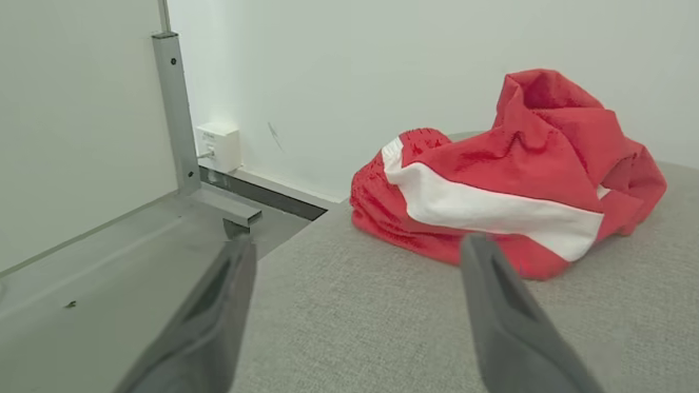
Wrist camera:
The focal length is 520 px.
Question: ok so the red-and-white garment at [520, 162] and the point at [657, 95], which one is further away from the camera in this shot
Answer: That's the point at [657, 95].

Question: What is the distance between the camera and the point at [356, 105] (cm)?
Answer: I'd say 89.6 centimeters.

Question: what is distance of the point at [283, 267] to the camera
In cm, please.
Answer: The depth is 36.5 centimeters.

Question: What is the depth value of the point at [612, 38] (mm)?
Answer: The depth is 657 millimeters.

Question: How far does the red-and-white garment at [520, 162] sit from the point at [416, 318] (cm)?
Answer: About 11.6 centimeters apart.

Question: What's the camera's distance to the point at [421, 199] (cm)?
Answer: Around 32.8 centimeters.

